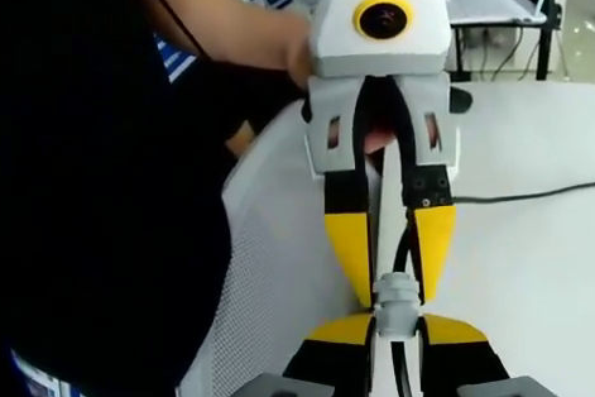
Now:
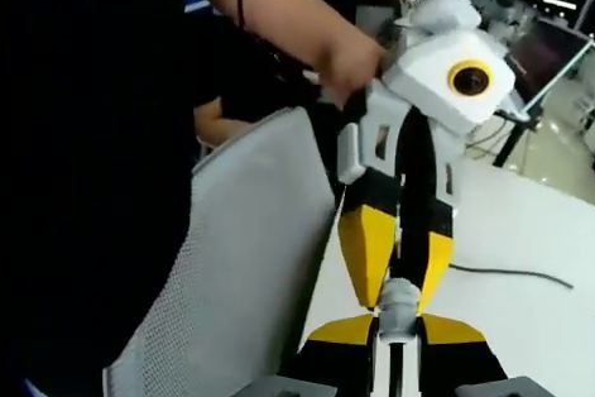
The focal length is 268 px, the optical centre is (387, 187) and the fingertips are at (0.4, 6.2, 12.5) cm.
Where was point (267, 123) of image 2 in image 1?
[269, 129]
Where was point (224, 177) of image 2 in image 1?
[254, 187]
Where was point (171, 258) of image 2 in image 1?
[225, 272]
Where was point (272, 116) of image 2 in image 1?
[273, 121]
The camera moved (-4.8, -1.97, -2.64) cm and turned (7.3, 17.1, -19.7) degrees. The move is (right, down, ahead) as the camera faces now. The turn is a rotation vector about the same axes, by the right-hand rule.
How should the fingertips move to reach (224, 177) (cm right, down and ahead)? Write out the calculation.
Same point in image 1: (254, 187)
Lens distortion: large, but it mostly cancels out here
With the camera's turn undone = (254, 187) rotated by (-7.3, -17.1, 19.7) degrees = (139, 154)
Shift in x = 139 - 224 = -85 px
Pixels from centre = 139 - 387 = -248 px
Depth = (focal length * move right - pixels from centre * move ahead) / shift = (268 * (-4.8) - (-248) * (-2.64)) / (-85) = (-1286.4 - 654.72) / (-85) = -1941.12 / (-85) = 22.8 cm
Right of the camera ≈ -16.0 cm
Down from the camera ≈ -1.0 cm
Offset = (right, down, depth) - fingertips = (-16.0, -1.0, 22.8) - (0.4, 6.2, 12.5) = (-16.4, -7.2, 10.3) cm
Between the fingers? no
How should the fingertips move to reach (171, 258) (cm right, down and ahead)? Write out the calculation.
Same point in image 1: (225, 272)
Lens distortion: large, but it mostly cancels out here
With the camera's turn undone = (225, 272) rotated by (-7.3, -17.1, 19.7) degrees = (39, 244)
Shift in x = 39 - 171 = -132 px
Pixels from centre = 39 - 387 = -348 px
Depth = (focal length * move right - pixels from centre * move ahead) / shift = (268 * (-4.8) - (-348) * (-2.64)) / (-132) = (-1286.4 - 918.72) / (-132) = -2205.12 / (-132) = 16.7 cm
Right of the camera ≈ -18.5 cm
Down from the camera ≈ 6.0 cm
Offset = (right, down, depth) - fingertips = (-18.5, 6.0, 16.7) - (0.4, 6.2, 12.5) = (-18.9, -0.2, 4.2) cm
Between the fingers? no
